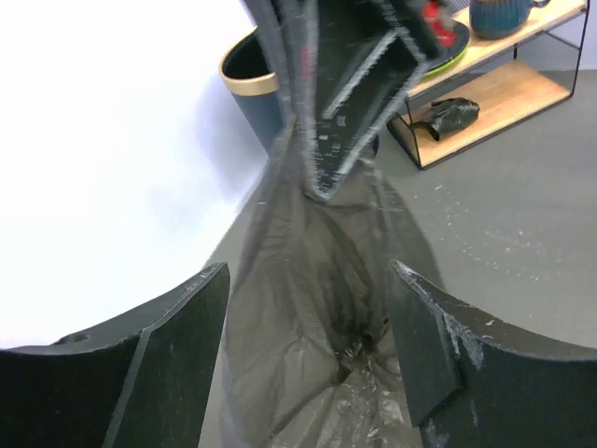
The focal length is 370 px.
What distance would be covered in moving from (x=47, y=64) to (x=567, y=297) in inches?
30.80

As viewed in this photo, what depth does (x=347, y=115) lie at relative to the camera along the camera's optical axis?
16.1 cm

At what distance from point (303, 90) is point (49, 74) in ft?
1.782

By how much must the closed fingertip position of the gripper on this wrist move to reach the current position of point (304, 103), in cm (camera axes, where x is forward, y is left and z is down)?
(0.3, 0.0, -7.0)

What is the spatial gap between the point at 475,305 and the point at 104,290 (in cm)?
60.1

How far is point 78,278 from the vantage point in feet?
1.953

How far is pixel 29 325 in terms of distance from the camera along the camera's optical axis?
54.9cm

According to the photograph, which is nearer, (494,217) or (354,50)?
(354,50)

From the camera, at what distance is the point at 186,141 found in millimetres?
713

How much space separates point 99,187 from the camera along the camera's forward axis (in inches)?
23.59

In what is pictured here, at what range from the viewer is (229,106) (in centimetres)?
78.1

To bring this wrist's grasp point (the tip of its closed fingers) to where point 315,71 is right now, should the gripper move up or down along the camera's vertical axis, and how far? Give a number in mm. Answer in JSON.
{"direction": "up", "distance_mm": 81}

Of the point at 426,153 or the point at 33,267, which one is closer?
the point at 33,267

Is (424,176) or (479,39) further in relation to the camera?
(424,176)

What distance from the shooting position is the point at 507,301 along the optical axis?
0.493 metres

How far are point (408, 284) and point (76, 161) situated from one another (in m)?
0.606

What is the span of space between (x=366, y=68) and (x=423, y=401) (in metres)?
0.131

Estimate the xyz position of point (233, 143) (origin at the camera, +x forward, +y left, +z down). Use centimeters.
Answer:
(80.8, 15.4, -18.0)

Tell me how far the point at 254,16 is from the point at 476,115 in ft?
2.020

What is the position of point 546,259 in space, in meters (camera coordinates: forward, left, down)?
(0.505, -0.340, 0.049)

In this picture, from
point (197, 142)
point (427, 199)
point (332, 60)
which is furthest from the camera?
point (197, 142)

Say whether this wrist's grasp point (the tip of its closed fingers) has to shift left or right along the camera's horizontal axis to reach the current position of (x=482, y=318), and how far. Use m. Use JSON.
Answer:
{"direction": "right", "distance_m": 0.043}

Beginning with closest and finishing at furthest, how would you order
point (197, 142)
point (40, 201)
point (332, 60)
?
1. point (332, 60)
2. point (40, 201)
3. point (197, 142)

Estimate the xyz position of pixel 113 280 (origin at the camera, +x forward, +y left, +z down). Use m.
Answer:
(0.643, 0.337, 0.099)

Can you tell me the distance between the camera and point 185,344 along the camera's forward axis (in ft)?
0.323

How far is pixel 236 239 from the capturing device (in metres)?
0.763

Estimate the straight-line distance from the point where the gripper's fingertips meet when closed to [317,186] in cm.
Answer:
3.9
